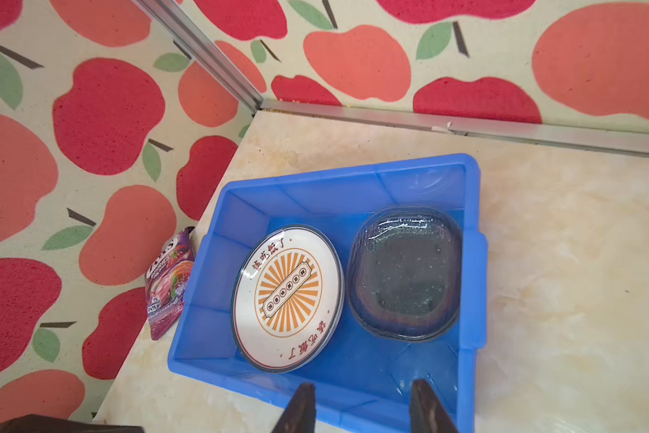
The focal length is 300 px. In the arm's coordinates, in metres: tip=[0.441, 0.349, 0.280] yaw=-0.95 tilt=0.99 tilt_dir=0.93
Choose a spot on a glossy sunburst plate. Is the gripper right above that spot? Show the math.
Glossy sunburst plate: at (289, 291)
Where the gripper would land: (454, 387)
Error right in the image ≈ -0.218 m
Error up in the image ≈ 0.111 m
Image right, in the arm's axes = (cos(yaw), sin(yaw)) = (cos(-0.95), sin(-0.95)) = (0.582, -0.813)
Image up, in the arm's axes = (-sin(yaw), cos(yaw)) = (0.813, 0.582)
Move = error right × image right + error up × image up = -0.218 × (0.582, -0.813) + 0.111 × (0.813, 0.582) = (-0.037, 0.242) m
Goal = tip + move = (0.441, 0.349) + (-0.037, 0.242) = (0.404, 0.591) m
Distance to move = √((-0.037)² + 0.242²) = 0.245 m
Lined up (within 0.02 m)? 0.245 ≥ 0.02, so no
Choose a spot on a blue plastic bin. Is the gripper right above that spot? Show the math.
Blue plastic bin: at (364, 370)
Where the gripper would land: (454, 387)
Error right in the image ≈ -0.119 m
Error up in the image ≈ 0.016 m
Image right, in the arm's axes = (cos(yaw), sin(yaw)) = (cos(-0.95), sin(-0.95)) = (0.582, -0.813)
Image up, in the arm's axes = (-sin(yaw), cos(yaw)) = (0.813, 0.582)
Move = error right × image right + error up × image up = -0.119 × (0.582, -0.813) + 0.016 × (0.813, 0.582) = (-0.056, 0.106) m
Goal = tip + move = (0.441, 0.349) + (-0.056, 0.106) = (0.385, 0.455) m
Distance to move = √((-0.056)² + 0.106²) = 0.120 m
Lined up (within 0.02 m)? 0.120 ≥ 0.02, so no
